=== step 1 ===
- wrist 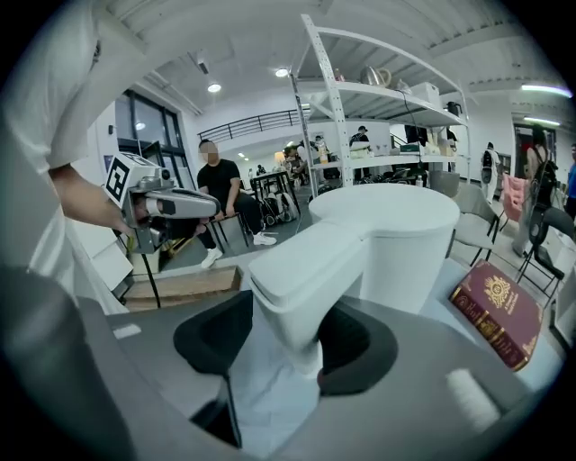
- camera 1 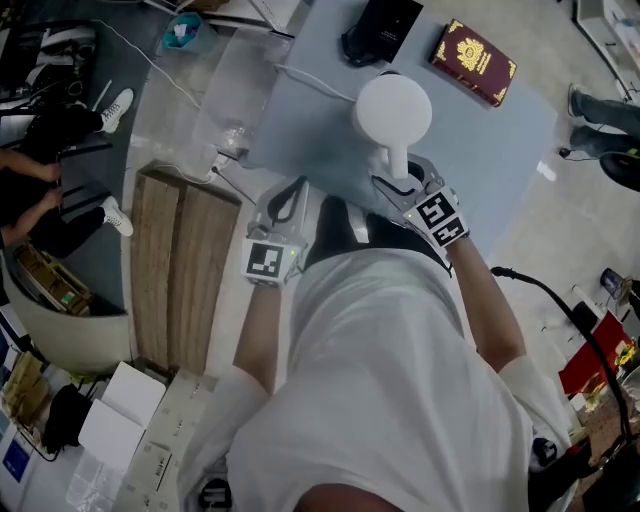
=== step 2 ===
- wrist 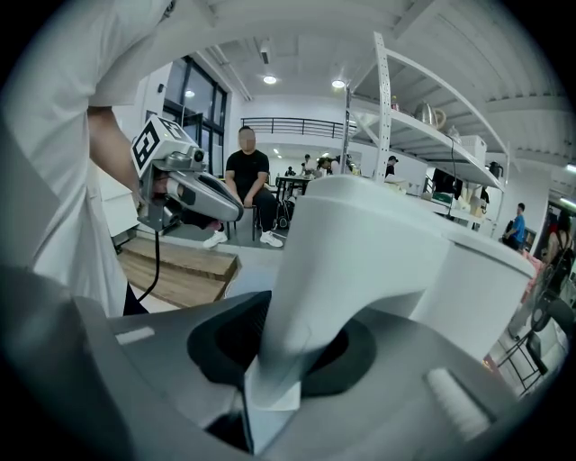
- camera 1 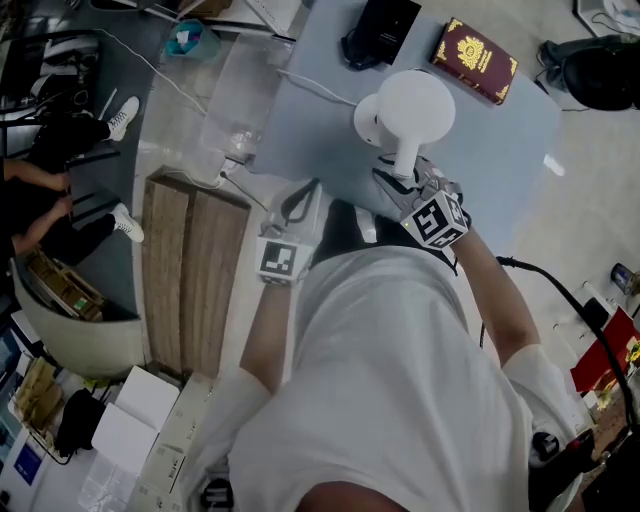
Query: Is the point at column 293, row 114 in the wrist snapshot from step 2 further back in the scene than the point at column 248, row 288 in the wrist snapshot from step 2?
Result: yes
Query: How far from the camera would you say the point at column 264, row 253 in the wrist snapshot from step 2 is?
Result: Roughly 147 centimetres.
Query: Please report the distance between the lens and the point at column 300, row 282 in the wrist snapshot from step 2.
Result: Depth: 6 centimetres.
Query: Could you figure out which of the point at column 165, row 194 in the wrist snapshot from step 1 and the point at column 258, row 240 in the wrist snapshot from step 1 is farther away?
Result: The point at column 258, row 240 in the wrist snapshot from step 1 is farther.
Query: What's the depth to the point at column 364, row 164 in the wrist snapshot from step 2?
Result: Approximately 533 centimetres.
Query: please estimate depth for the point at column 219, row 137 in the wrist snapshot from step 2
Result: 490 centimetres from the camera.
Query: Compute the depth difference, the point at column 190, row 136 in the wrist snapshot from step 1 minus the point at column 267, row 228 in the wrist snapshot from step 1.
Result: About 262 centimetres.
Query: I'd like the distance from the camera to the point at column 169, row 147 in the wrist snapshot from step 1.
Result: The point at column 169, row 147 in the wrist snapshot from step 1 sits about 359 centimetres away.
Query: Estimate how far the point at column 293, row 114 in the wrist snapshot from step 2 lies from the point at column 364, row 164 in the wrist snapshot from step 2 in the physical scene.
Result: They're about 395 centimetres apart.
